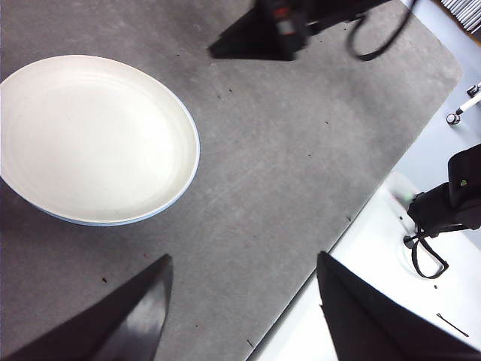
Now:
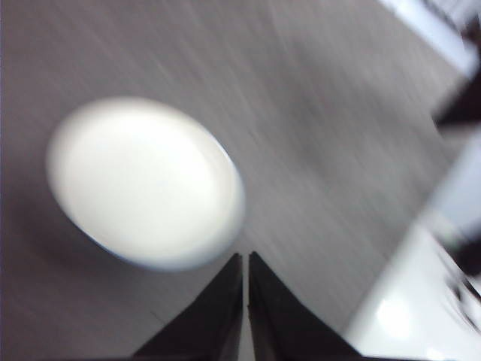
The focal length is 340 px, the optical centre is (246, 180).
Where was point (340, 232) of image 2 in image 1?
[305, 193]
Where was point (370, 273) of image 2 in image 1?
[333, 234]
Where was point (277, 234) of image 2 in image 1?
[241, 196]
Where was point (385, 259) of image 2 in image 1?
[348, 220]
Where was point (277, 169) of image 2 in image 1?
[242, 128]
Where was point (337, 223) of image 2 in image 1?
[302, 185]
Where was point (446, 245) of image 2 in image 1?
[406, 206]
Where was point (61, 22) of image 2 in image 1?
out of view
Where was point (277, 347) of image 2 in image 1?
on the gripper
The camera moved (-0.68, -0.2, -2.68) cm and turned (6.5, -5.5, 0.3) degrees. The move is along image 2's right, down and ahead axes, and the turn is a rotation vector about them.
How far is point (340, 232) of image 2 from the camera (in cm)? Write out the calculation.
In image 1: (305, 193)
Lens distortion: small
Without the rotation = (305, 193) rotated by (-6.5, 5.5, -0.3) degrees = (340, 232)
Disparity in x = 340 - 340 = 0 px, too small to triangulate
Depth ~ 48.2 cm
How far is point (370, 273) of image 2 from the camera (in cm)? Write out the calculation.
In image 1: (333, 234)
Lens distortion: small
Without the rotation = (333, 234) rotated by (-6.5, 5.5, -0.3) degrees = (372, 276)
Disparity in y = 276 - 273 = 3 px, too small to triangulate
Depth ~ 46.1 cm
